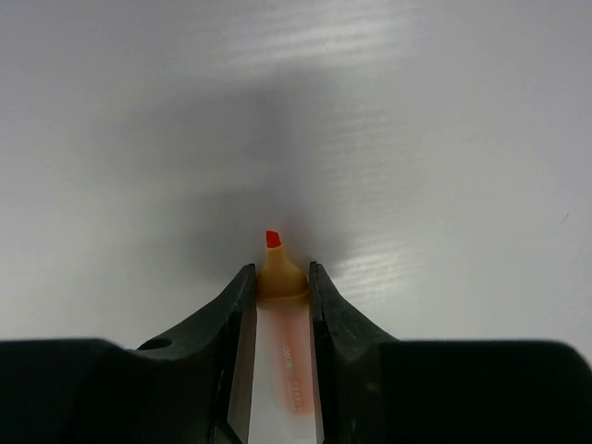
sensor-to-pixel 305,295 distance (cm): 14.1
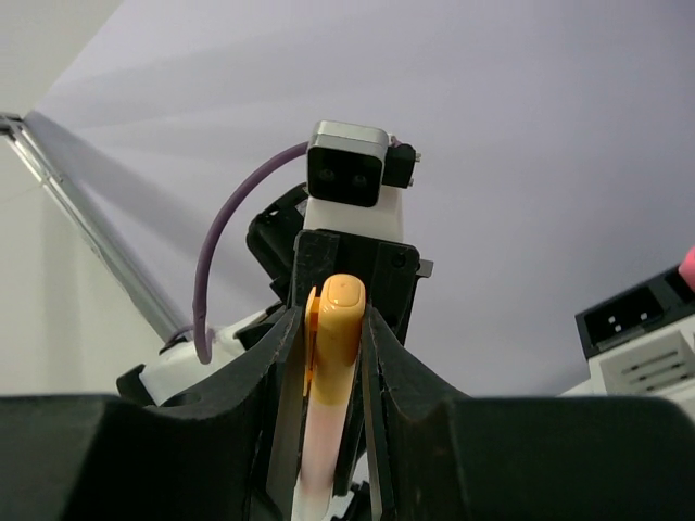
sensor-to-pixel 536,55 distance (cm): 57.8
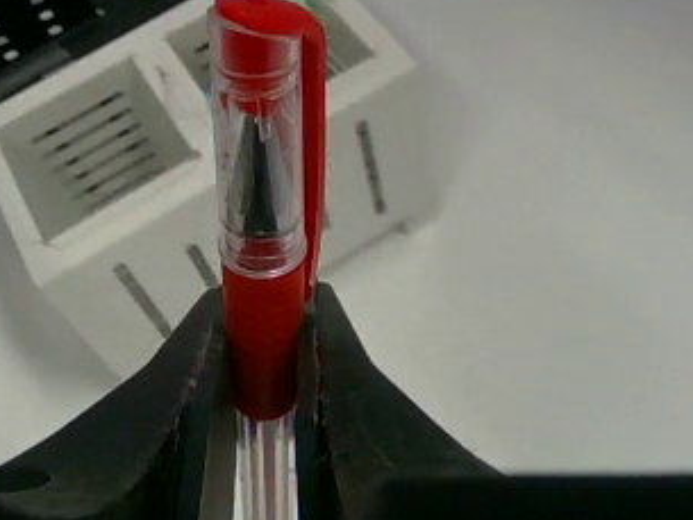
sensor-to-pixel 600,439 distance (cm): 42.8
